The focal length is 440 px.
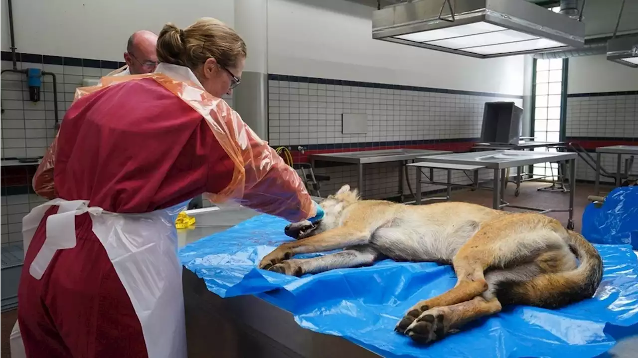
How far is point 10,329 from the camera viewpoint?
2699 mm

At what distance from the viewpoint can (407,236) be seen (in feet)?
5.74

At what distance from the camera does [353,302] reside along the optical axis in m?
1.27

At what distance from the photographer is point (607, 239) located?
8.32 feet

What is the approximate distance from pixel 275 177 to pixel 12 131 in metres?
2.98

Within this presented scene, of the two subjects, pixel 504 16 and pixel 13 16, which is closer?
pixel 504 16

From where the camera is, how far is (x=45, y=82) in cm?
346

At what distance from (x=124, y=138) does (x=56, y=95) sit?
9.75 feet

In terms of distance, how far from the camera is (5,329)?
272 centimetres

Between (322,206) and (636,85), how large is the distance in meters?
8.20

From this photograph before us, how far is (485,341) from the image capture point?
1.04 metres

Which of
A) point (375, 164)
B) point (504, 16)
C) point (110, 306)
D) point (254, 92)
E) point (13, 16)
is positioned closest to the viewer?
point (110, 306)

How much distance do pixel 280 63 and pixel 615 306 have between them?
4.32 meters

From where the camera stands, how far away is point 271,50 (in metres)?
4.95

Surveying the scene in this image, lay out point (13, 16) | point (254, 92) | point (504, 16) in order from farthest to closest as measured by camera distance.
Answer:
point (254, 92) → point (13, 16) → point (504, 16)

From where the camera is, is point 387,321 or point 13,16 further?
point 13,16

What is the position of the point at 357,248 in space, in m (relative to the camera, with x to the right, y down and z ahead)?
(0.16, 0.28, 1.78)

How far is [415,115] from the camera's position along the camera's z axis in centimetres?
684

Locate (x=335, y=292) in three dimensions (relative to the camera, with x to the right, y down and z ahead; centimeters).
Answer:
(5, 34, 131)

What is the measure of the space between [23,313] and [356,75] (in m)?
5.18

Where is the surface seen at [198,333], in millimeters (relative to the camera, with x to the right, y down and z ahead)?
(-454, 584, 1644)

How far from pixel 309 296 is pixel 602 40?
806 centimetres

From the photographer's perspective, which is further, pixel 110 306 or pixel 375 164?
pixel 375 164
